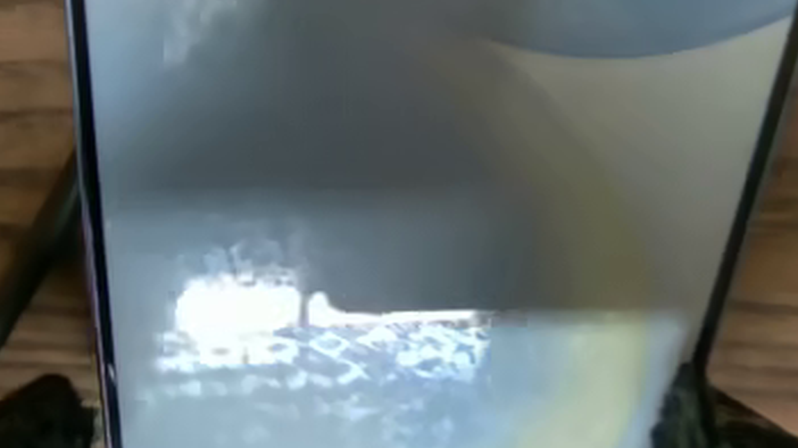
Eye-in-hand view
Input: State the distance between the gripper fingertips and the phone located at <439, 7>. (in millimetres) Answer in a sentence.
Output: The gap from the gripper tips to the phone located at <439, 7> is around 53 millimetres.
